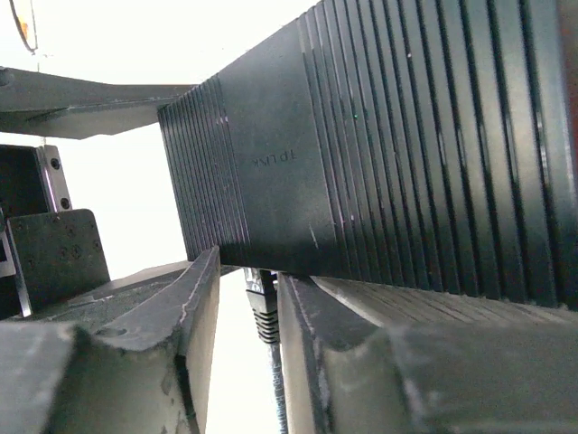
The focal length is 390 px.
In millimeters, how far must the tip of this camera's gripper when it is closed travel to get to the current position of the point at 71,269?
85

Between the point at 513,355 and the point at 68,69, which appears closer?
the point at 513,355

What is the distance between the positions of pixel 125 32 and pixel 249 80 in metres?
0.178

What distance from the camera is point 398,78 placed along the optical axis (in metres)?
0.077

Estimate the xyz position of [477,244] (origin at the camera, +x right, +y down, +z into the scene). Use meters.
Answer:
(0.034, 0.005, 0.074)

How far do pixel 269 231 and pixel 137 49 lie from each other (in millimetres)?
177

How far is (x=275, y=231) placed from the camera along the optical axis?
11.6 centimetres

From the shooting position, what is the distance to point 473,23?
0.213 feet

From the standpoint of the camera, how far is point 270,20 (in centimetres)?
14.0

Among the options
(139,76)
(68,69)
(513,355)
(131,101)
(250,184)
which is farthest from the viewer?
(68,69)

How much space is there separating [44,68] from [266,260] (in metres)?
0.465

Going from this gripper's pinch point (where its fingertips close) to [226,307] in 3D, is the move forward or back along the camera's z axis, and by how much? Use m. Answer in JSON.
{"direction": "forward", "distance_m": 0.060}

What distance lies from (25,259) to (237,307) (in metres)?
0.099

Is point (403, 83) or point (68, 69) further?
point (68, 69)

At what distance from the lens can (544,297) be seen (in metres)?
0.066

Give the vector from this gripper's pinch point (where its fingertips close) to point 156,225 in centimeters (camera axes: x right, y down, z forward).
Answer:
(-7.6, -1.1, 11.5)

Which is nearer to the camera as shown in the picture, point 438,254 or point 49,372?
point 49,372

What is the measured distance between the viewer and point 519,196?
0.218 feet

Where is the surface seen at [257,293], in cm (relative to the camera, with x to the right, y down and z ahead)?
(-1.2, 2.9, 14.9)

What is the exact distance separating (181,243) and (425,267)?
0.184 metres

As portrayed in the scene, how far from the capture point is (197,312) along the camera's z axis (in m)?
0.093

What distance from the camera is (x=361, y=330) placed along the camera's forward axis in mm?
78

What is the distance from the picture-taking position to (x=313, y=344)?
0.227ft

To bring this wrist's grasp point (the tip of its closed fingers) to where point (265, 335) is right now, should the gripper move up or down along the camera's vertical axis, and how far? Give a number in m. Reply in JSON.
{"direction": "down", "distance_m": 0.029}

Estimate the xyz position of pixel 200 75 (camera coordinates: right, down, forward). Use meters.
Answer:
(-0.043, -0.067, 0.183)

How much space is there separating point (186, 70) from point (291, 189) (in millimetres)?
119

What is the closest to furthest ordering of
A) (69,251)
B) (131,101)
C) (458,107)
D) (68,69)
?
(458,107), (131,101), (69,251), (68,69)
